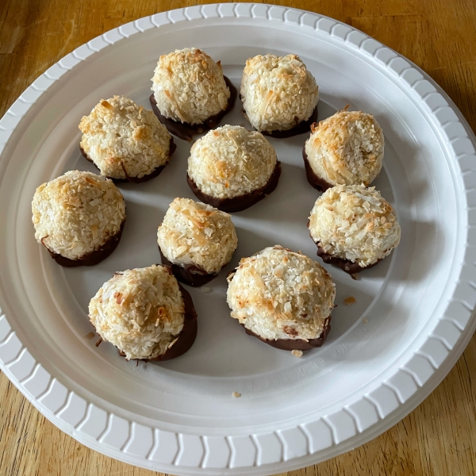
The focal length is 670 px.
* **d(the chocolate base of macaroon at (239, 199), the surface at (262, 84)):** 6.1 centimeters
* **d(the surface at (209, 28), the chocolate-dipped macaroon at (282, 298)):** 17.6 centimeters
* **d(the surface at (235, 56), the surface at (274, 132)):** 5.8 centimeters
